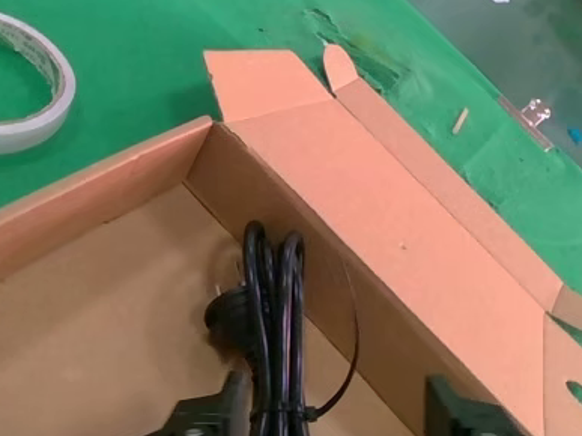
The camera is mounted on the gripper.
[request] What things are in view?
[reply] An open cardboard box, a bundled black cable with a plug, a roll of tape, a green surface, a metal clip and dark gripper fingers are in view.
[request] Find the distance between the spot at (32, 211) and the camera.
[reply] About 23.3 cm from the camera.
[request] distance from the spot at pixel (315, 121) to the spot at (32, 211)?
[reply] Roughly 21.2 cm.
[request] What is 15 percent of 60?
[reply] 15 percent of 60 is 9.
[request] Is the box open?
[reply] Yes, the box is open.
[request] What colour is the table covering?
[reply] Green
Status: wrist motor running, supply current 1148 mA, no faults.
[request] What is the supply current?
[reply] 1148 mA
